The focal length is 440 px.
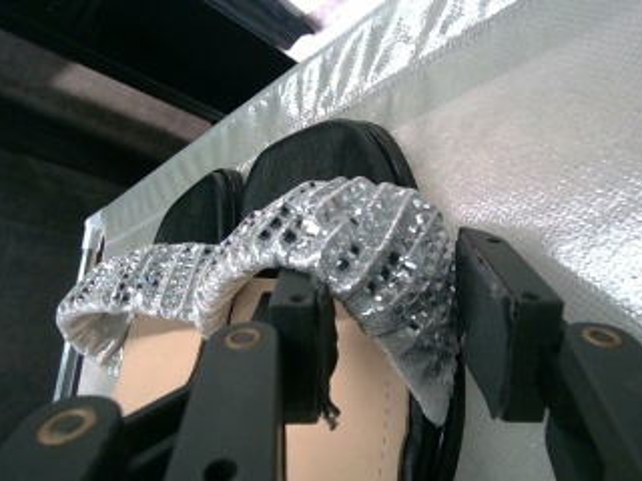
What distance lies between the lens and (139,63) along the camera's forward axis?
1.27 m

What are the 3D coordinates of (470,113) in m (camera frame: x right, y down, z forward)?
(0.041, -0.035, 0.117)

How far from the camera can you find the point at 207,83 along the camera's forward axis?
1403mm

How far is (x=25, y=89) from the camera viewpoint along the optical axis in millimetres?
1234

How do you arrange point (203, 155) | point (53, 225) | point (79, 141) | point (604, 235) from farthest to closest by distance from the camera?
1. point (79, 141)
2. point (53, 225)
3. point (203, 155)
4. point (604, 235)

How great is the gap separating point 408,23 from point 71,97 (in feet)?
4.68

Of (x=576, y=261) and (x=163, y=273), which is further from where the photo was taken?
(x=163, y=273)

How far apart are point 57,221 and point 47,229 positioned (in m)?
0.03

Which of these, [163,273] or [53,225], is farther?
[53,225]

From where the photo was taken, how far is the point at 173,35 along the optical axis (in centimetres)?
121.5

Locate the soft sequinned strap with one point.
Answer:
[374, 245]

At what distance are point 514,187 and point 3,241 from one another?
1271 mm

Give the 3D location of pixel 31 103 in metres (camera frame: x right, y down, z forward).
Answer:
(-0.780, -0.372, 1.239)

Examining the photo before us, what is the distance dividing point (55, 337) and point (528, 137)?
1.27 metres

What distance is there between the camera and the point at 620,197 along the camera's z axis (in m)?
0.08

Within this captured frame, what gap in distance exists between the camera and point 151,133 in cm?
148.3

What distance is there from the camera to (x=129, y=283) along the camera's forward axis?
172 millimetres

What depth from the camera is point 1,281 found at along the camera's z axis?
3.526ft
